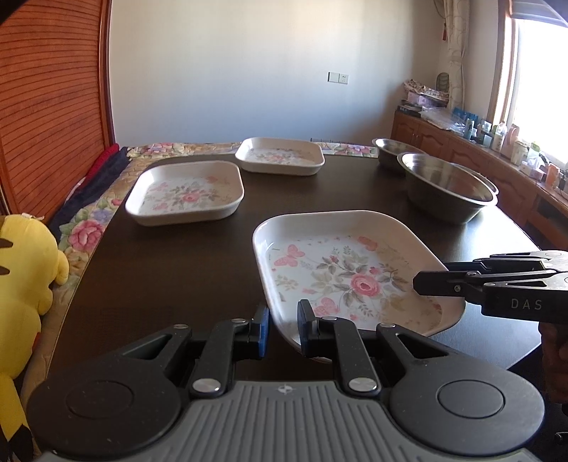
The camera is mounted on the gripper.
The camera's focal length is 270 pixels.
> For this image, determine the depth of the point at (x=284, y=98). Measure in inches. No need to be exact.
73 in.
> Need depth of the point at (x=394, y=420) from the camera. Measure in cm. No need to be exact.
4 cm.
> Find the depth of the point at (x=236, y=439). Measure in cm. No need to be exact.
4 cm.
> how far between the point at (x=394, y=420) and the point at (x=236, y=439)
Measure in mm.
34 mm.
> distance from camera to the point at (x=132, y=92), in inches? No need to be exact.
62 in.
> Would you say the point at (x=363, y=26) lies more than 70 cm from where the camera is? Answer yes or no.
Yes.
